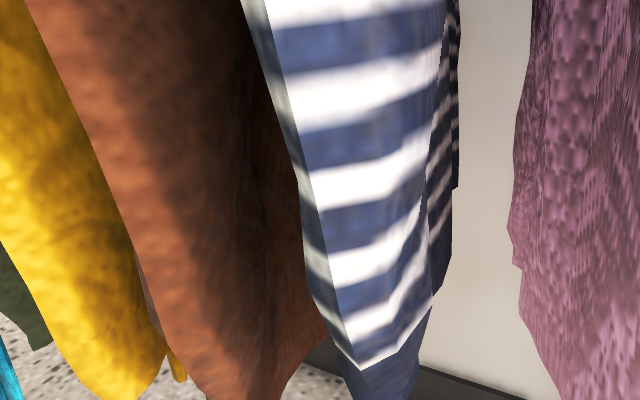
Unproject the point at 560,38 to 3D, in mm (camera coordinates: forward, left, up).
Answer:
(247, -119, 80)

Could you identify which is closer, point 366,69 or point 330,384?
point 366,69

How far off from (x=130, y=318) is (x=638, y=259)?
18.3 centimetres

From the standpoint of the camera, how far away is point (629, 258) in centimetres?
16.7

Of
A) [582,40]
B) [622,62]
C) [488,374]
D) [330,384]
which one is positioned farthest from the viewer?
[330,384]

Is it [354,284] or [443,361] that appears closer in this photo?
[354,284]

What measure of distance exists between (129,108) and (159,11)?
0.025 m

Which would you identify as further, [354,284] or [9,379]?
[9,379]

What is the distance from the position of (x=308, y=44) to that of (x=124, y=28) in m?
0.055

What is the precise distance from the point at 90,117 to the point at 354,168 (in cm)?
6.4

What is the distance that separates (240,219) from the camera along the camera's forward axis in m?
0.164

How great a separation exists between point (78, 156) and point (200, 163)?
6.7 centimetres

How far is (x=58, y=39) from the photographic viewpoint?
107 millimetres

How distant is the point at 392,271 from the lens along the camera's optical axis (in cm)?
10.8

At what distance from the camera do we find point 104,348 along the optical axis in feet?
0.624

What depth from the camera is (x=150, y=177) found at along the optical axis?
125mm

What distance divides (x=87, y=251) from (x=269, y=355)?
3.22 inches

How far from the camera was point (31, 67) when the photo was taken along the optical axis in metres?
0.158

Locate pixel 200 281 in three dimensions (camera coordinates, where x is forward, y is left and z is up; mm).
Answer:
(142, 34, -23)

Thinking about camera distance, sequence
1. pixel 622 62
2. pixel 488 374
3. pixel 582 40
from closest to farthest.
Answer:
pixel 622 62
pixel 582 40
pixel 488 374

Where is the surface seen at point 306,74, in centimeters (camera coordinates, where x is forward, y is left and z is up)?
(8.4, 0.2, 2.1)

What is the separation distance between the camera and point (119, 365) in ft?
0.651

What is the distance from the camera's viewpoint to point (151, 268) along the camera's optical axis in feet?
0.437
